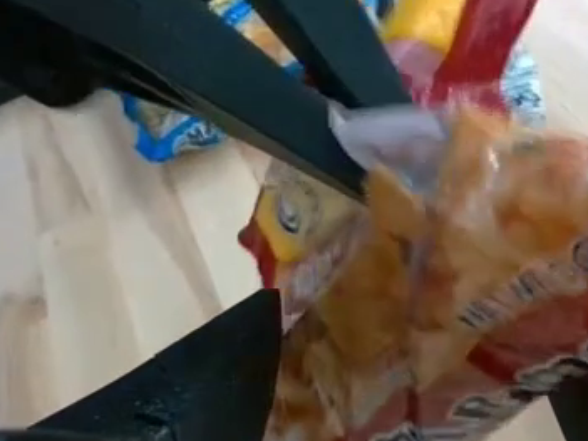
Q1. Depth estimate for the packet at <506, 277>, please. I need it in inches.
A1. 2.5 in

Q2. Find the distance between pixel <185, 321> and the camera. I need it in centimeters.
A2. 28.9 cm

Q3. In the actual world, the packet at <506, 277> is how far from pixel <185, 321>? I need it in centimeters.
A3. 24.3 cm

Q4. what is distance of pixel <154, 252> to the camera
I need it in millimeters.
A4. 321 mm

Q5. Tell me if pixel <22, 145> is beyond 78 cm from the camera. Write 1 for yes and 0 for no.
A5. 0

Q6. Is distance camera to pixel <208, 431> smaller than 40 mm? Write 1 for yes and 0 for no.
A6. 0

